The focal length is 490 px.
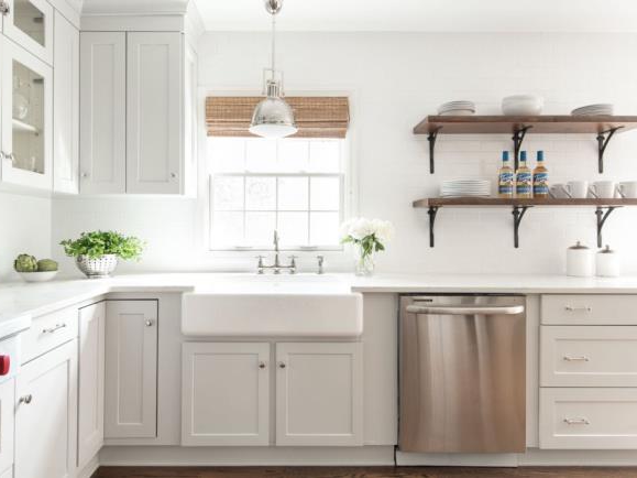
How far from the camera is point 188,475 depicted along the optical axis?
8.09ft

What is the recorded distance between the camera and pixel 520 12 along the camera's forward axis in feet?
9.55

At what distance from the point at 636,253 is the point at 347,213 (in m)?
1.86

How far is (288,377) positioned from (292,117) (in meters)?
1.26

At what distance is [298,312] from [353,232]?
730 mm

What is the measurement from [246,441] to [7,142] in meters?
1.75

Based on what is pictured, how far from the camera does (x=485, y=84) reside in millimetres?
3151

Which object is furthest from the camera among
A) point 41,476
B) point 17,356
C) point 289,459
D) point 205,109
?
point 205,109

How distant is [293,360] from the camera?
7.93ft

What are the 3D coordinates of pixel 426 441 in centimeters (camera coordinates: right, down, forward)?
(53, 100, 245)

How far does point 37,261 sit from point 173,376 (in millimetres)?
983

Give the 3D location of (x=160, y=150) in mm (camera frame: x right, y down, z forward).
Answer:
(-887, -495, 2728)

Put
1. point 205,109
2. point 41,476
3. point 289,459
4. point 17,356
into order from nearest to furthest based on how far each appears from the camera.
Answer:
point 17,356, point 41,476, point 289,459, point 205,109

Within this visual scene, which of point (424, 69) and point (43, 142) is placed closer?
point (43, 142)

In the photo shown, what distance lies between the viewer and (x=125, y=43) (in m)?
2.71

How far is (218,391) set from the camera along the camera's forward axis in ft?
7.93

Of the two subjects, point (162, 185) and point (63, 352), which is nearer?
point (63, 352)

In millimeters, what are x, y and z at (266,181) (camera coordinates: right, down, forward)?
(-338, -376, 3191)

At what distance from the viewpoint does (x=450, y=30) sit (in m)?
3.12

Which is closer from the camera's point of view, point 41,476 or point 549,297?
point 41,476

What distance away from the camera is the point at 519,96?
2.88m

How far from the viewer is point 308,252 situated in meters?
3.15

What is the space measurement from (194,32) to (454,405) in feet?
8.37
